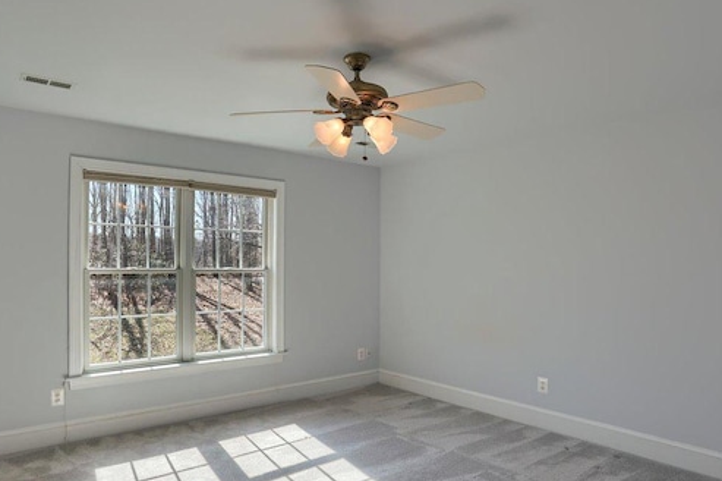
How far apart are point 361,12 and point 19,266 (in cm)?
293

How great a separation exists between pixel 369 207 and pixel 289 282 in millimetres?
1309

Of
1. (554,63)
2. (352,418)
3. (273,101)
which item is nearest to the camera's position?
(554,63)

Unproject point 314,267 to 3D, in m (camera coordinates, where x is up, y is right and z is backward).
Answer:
(-0.28, -0.48, -5.08)

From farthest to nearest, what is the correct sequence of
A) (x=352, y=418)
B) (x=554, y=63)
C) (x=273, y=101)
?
(x=352, y=418)
(x=273, y=101)
(x=554, y=63)

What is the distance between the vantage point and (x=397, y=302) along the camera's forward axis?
17.9 feet

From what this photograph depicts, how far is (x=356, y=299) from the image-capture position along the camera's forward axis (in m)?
5.43

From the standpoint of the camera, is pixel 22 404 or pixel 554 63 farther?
pixel 22 404

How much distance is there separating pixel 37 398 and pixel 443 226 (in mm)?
3721

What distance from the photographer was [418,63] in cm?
279

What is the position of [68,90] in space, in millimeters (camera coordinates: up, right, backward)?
(933, -1827, -3104)

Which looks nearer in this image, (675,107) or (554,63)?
(554,63)

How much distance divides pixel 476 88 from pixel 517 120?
1.70m

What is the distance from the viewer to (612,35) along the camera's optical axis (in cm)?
252

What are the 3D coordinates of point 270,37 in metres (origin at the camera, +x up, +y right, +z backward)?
(0.96, -0.44, -2.45)

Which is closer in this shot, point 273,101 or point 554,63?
point 554,63

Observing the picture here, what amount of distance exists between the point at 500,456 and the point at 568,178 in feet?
7.15

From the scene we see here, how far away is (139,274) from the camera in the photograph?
4028 mm

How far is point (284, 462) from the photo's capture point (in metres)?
3.32

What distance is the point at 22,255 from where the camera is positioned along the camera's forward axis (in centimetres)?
344

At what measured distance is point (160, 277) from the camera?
4.14 metres

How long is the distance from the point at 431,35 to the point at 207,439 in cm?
314

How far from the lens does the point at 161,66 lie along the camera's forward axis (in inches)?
109
